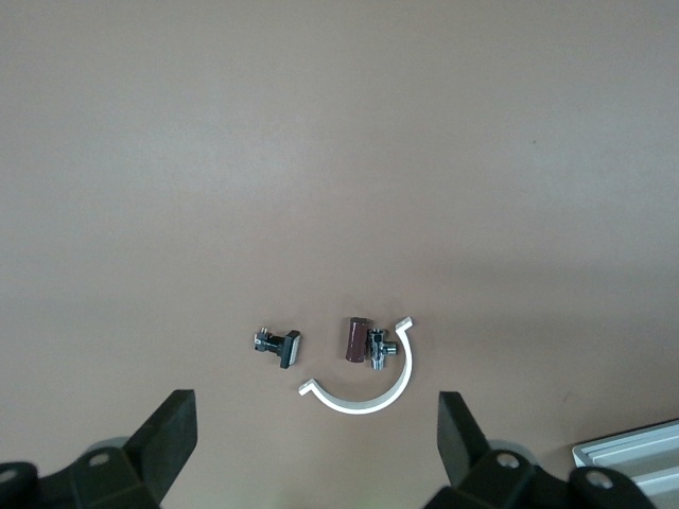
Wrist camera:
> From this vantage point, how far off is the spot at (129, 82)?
58.0 centimeters.
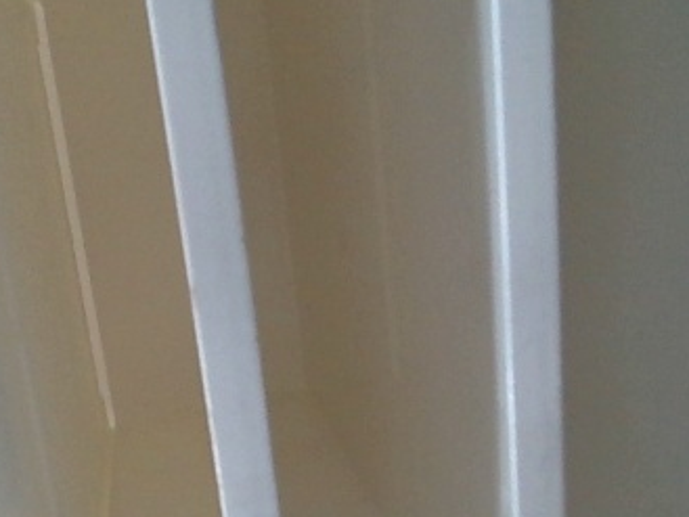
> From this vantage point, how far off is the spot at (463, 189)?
19.9 centimeters.
